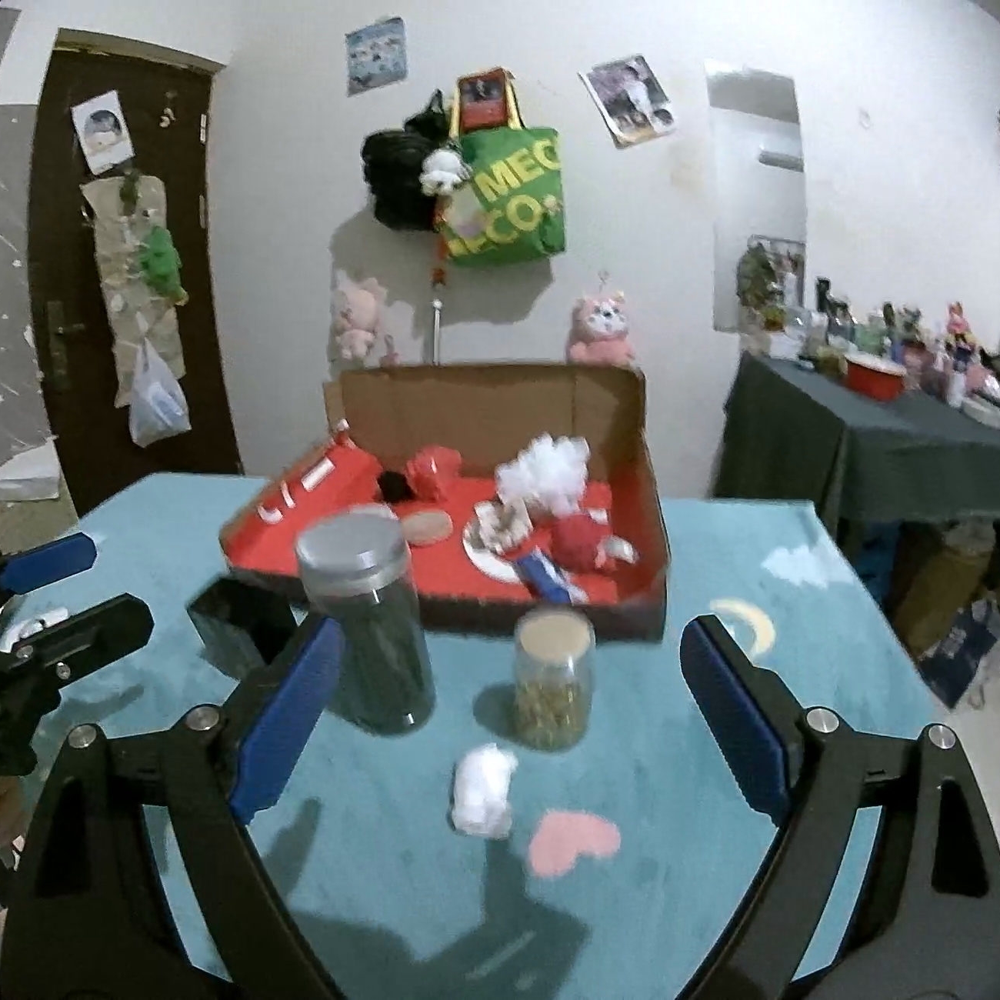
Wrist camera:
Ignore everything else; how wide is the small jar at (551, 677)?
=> Somewhere near 4.0 centimetres.
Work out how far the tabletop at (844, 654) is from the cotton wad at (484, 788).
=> approx 27.3 centimetres
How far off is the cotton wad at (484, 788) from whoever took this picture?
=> Estimated at 20.5 centimetres.
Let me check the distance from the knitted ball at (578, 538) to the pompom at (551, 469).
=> Just about 8.6 centimetres.
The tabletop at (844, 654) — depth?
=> Roughly 27.5 centimetres from the viewpoint.
